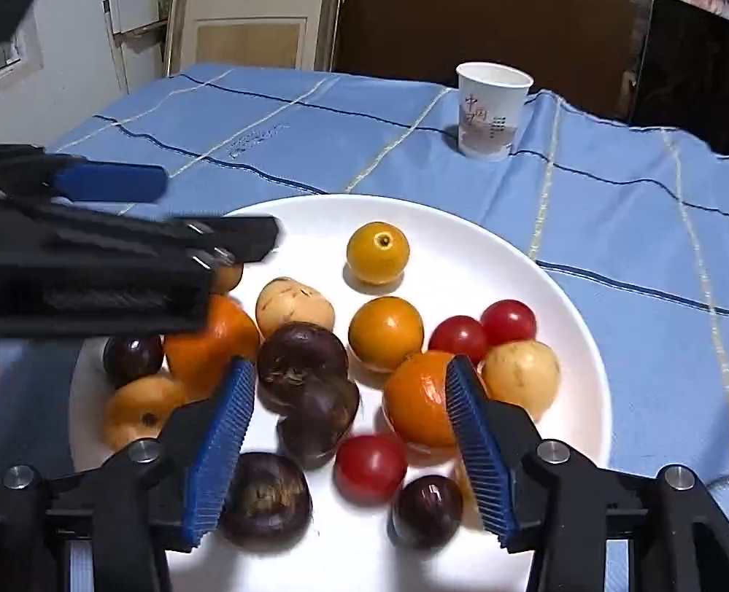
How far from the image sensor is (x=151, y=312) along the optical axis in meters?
0.093

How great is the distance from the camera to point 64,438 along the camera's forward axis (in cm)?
19.4

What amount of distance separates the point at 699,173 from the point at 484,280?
382 mm

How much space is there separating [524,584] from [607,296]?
21.7 centimetres

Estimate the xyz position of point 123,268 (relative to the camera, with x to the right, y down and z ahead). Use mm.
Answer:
(-51, -5, 85)

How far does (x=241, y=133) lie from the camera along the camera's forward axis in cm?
44.2

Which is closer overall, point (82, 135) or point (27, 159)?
point (27, 159)

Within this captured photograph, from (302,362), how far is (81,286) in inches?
4.86

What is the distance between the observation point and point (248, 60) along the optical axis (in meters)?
1.232

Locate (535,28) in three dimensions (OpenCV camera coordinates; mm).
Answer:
(470, -705, 986)

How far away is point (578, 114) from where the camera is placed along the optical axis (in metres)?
0.503

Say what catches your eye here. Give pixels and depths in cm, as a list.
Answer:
- cherry tomato [369, 466]: 16.8 cm
- plate [528, 271]: 24.9 cm

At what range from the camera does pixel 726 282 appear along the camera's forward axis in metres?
0.291

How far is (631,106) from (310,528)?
1.265 meters

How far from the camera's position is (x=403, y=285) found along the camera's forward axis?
271mm

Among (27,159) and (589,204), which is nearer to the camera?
(27,159)

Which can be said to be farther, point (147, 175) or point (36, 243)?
point (147, 175)

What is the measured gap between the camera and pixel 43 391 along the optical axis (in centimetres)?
21.2
